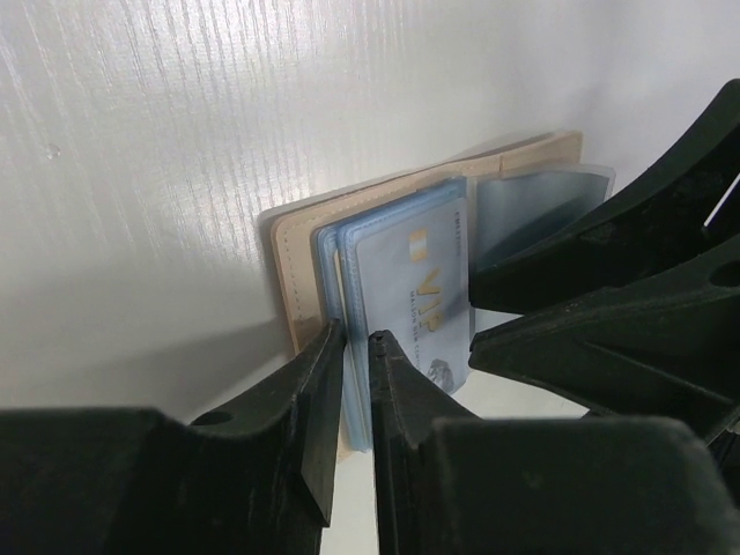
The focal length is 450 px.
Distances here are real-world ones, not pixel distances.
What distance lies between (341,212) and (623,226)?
0.343ft

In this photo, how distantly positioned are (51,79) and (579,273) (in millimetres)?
176

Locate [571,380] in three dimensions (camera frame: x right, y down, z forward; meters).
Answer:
(0.069, 0.034, 0.157)

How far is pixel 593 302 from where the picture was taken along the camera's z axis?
0.144 metres

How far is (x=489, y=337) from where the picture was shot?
0.520ft

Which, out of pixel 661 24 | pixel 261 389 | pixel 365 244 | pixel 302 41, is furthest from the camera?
pixel 661 24

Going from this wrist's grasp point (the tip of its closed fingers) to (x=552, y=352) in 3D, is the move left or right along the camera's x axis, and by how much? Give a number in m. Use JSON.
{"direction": "right", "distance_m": 0.066}

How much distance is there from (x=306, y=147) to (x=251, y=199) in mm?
23

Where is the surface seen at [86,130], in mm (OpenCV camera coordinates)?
(-64, -34, 100)

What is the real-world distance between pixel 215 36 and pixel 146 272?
0.202 feet

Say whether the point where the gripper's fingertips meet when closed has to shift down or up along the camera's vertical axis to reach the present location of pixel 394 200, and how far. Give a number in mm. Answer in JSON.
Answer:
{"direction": "up", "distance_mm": 48}

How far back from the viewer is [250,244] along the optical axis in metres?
0.133

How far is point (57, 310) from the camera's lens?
4.19 inches

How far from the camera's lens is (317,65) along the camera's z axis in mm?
129

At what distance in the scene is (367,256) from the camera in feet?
0.482

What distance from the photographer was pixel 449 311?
18.4 cm

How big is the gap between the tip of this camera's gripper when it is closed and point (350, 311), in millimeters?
10

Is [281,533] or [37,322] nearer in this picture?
[281,533]

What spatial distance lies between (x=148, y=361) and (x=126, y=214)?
0.041 metres

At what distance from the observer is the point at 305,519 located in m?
0.083

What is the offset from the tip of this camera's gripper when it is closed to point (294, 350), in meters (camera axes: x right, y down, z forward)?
(-0.021, 0.004, 0.006)

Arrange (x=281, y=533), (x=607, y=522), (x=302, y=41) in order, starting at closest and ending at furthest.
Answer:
(x=607, y=522) < (x=281, y=533) < (x=302, y=41)

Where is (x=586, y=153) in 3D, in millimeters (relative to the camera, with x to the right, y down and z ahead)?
(113, -68, 237)

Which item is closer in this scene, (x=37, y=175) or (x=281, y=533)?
(x=281, y=533)

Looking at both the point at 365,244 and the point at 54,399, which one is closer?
the point at 54,399

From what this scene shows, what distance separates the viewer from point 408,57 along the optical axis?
0.486 ft

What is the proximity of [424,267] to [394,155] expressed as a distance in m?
0.041
